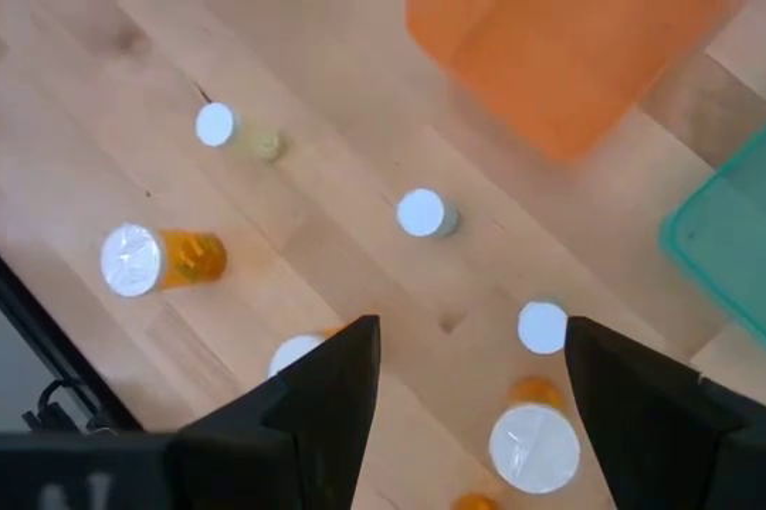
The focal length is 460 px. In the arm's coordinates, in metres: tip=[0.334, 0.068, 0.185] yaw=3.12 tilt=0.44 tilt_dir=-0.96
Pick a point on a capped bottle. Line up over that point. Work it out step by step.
Capped bottle: at (542, 327)
Going straight down, the gripper lands at: (536, 280)
Gap right in the image ~ 0.006 m
Gap up in the image ~ -0.021 m
Image right, in the arm's axes = (cos(yaw), sin(yaw)) = (cos(3.12), sin(3.12)) = (-1.000, 0.022)
Image up, in the arm's axes = (-sin(yaw), cos(yaw)) = (-0.022, -1.000)
Move = gap right * image right + gap up * image up = 0.006 * (-1.000, 0.022) + (-0.021) * (-0.022, -1.000) = (-0.006, 0.021) m
New position = tip + move = (0.334, 0.068) + (-0.006, 0.021) = (0.328, 0.089) m
Length of the move = sqrt((-0.006)**2 + 0.021**2) = 0.022 m
Lined up before moving (within 0.02 m)? 0.022 >= 0.02, so no
